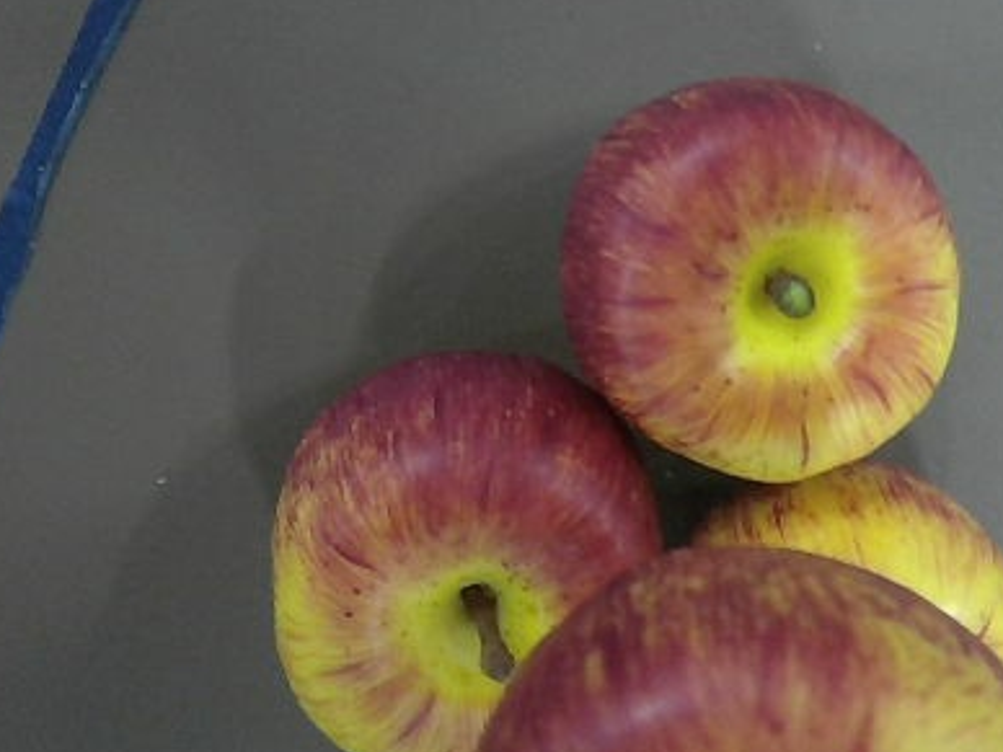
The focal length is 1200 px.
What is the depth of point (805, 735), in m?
0.110
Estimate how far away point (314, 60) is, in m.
0.238
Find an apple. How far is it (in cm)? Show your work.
Position in the image: (464, 497)
Edges: (298, 701), (577, 382)
Size in the image = √((577 - 298)² + (701 - 382)²) = 424 px
Actual size ≈ 6.9 cm
Distance from the camera = focal length × actual size / size in the image = 1200 × 6.9 / 424 = 19.5 cm
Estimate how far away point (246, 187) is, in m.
0.239
